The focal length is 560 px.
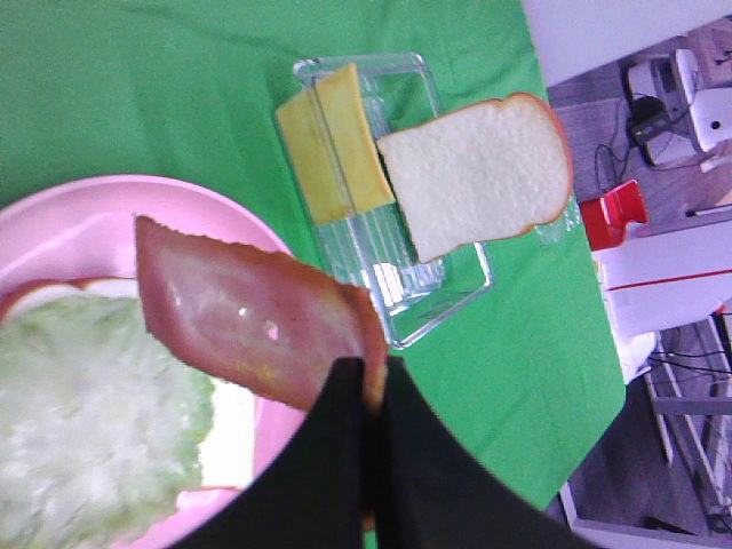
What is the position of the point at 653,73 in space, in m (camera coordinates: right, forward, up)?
(1.298, 2.556, 0.787)

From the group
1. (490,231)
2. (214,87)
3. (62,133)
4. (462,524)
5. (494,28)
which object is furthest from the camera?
(494,28)

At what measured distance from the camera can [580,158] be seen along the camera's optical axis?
230.0 cm

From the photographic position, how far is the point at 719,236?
1562 mm

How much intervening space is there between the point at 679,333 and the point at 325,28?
2.922 meters

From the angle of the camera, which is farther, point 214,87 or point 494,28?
point 494,28

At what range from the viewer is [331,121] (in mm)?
349

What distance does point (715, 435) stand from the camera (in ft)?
9.820

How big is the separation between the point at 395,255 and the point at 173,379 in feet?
0.708

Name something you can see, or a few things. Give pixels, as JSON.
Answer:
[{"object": "bacon strip", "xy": [247, 308]}]

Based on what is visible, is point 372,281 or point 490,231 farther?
point 490,231

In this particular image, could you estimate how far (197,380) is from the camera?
0.912ft

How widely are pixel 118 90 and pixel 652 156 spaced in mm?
2878

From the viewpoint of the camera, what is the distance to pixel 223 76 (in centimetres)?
36.2

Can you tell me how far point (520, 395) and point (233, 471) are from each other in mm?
327

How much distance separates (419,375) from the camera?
1.438ft

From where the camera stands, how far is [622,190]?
197.7cm

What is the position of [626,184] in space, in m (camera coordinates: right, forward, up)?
(0.919, 1.994, 0.226)
